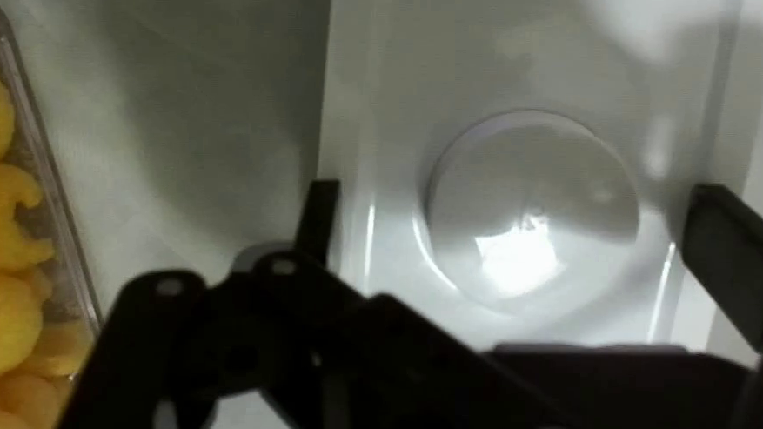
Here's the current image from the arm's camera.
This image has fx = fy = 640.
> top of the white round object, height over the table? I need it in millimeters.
28
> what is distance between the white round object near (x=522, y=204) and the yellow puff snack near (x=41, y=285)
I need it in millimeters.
148
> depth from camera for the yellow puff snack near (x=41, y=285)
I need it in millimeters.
196
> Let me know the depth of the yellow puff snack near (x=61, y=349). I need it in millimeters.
202
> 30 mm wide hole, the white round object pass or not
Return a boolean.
false
